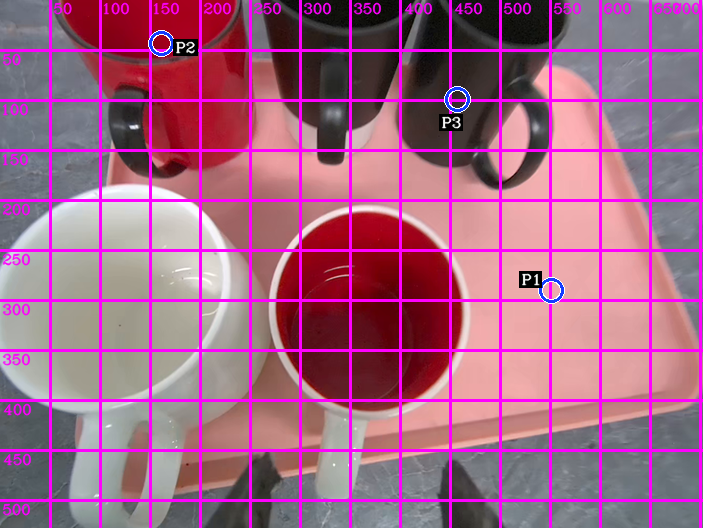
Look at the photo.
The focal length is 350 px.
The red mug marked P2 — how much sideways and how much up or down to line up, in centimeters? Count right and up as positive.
-11.9, 10.9

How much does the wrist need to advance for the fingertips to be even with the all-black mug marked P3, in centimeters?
18.1

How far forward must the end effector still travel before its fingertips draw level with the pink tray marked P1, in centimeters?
15.7

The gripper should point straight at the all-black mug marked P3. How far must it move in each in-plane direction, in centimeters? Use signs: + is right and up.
6.6, 8.0

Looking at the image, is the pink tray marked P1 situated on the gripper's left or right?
right

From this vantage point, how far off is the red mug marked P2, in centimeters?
22.2

